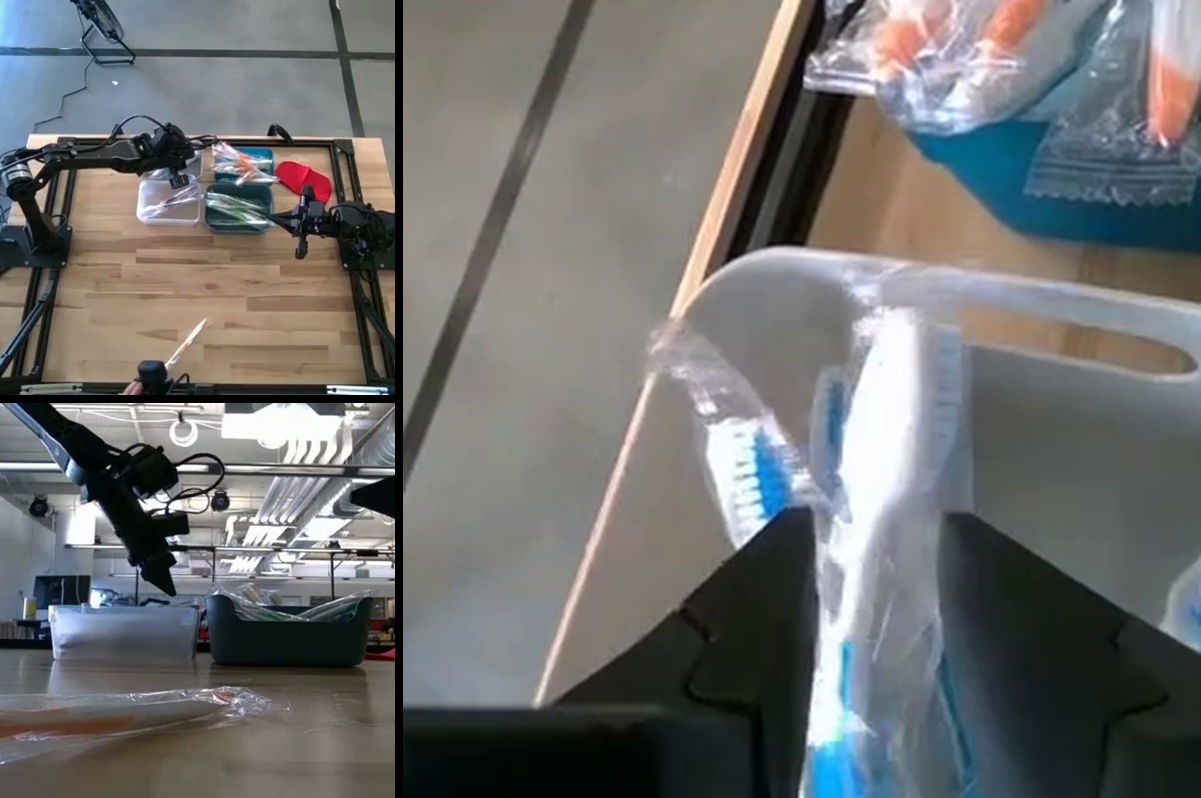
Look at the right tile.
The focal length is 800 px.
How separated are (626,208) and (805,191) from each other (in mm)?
1398

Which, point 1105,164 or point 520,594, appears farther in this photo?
point 520,594

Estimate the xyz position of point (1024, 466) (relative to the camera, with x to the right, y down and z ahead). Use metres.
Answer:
(0.054, 0.016, 0.193)

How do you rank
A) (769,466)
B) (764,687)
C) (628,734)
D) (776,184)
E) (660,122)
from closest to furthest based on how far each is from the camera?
(628,734) < (764,687) < (769,466) < (776,184) < (660,122)

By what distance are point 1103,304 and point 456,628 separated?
1.574m

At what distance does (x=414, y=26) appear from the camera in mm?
2218

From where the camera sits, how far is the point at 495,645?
1414 mm

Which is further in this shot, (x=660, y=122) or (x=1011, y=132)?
(x=660, y=122)

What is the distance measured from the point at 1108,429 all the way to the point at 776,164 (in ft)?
0.460

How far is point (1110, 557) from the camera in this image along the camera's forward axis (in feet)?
0.582

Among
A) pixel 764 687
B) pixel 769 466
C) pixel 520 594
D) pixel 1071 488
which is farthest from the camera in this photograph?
pixel 520 594

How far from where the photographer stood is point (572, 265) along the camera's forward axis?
161.4 centimetres

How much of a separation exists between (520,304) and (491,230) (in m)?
0.239

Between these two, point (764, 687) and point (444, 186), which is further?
point (444, 186)

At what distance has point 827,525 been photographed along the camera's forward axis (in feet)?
0.384

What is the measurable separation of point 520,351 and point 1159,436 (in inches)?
62.41

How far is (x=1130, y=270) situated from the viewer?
0.212m

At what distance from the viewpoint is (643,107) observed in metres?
1.650

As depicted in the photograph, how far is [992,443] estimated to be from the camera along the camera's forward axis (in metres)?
0.198

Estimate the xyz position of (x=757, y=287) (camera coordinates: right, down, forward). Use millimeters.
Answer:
(-9, -22, 161)

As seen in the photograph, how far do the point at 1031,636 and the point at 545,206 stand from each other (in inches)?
70.29

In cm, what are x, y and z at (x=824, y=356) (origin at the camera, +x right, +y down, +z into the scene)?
(0.5, -0.9, 17.2)

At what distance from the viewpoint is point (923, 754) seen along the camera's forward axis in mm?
107
